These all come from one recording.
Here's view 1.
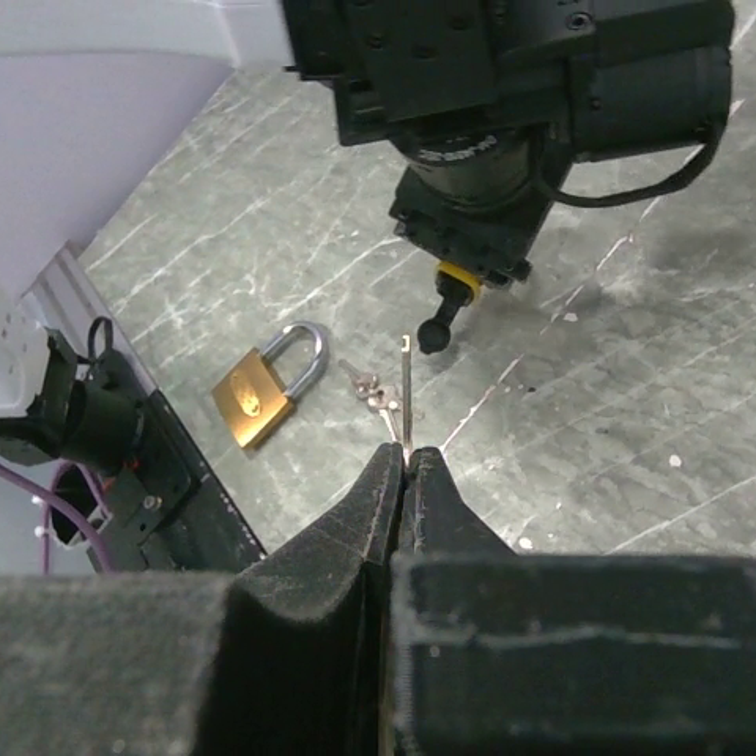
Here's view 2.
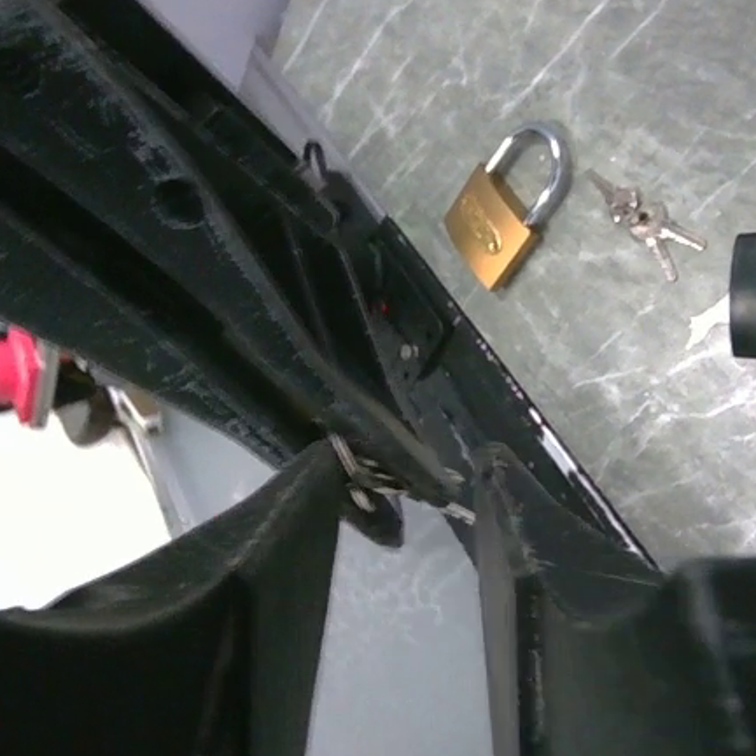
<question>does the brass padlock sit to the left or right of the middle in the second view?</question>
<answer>right</answer>
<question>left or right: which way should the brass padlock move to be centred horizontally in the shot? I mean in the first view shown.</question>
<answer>right</answer>
